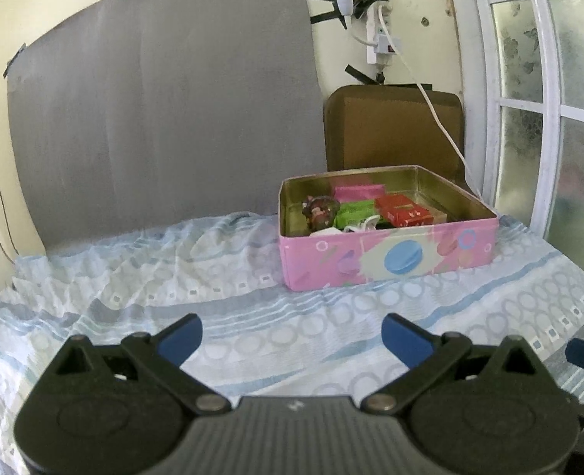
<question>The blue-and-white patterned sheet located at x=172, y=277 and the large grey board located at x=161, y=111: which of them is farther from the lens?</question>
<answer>large grey board</answer>
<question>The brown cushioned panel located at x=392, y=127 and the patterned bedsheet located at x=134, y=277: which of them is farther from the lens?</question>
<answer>brown cushioned panel</answer>
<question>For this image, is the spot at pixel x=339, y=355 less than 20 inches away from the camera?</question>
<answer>yes</answer>
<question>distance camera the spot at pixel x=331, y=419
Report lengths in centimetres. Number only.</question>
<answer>5.1</answer>
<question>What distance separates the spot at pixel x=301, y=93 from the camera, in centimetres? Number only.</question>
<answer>54.7</answer>
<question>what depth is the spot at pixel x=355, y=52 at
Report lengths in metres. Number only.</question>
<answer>0.526</answer>
